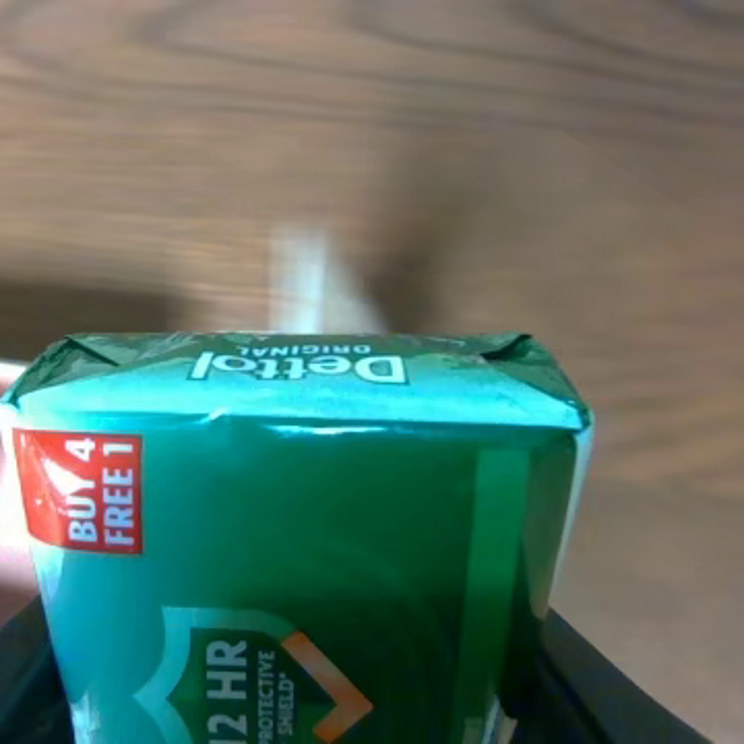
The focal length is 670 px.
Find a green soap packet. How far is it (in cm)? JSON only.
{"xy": [300, 492], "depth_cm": 6.1}
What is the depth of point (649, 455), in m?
0.37
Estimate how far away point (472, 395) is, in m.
0.06
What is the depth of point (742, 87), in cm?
36.0
